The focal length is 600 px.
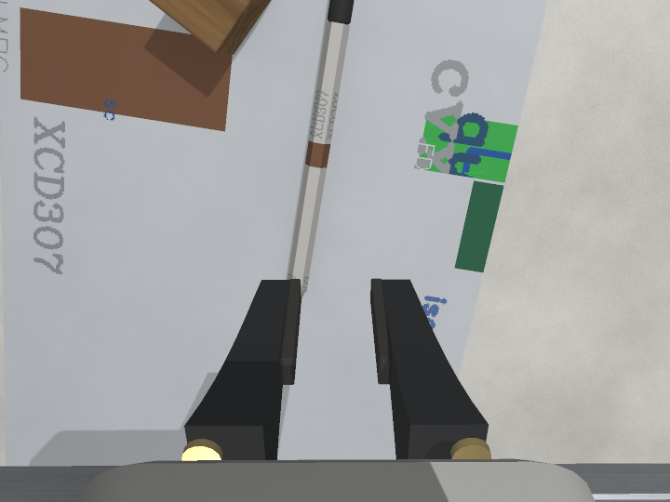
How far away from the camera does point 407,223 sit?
260 millimetres

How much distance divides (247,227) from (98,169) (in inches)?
2.73

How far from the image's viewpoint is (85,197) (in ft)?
0.87

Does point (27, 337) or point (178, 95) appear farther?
point (27, 337)

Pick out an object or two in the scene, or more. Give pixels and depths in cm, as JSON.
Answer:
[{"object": "pencil", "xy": [320, 138], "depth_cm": 24.3}]

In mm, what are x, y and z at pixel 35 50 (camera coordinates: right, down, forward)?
(-124, -83, 248)

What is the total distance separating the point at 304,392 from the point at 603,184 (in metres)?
0.16

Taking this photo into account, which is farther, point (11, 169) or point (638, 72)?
point (11, 169)

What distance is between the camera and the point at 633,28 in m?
0.23

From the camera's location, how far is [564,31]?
0.23 metres

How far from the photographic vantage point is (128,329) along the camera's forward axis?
0.28 meters

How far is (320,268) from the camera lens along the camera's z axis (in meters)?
0.27

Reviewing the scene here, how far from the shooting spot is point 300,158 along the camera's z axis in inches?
10.04

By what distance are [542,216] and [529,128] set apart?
3.8cm

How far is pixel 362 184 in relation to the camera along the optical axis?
0.842 feet

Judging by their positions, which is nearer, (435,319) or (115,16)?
(115,16)

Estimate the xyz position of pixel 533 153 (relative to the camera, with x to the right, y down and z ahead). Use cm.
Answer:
(8.3, -4.1, 25.0)

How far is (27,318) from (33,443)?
0.229 feet
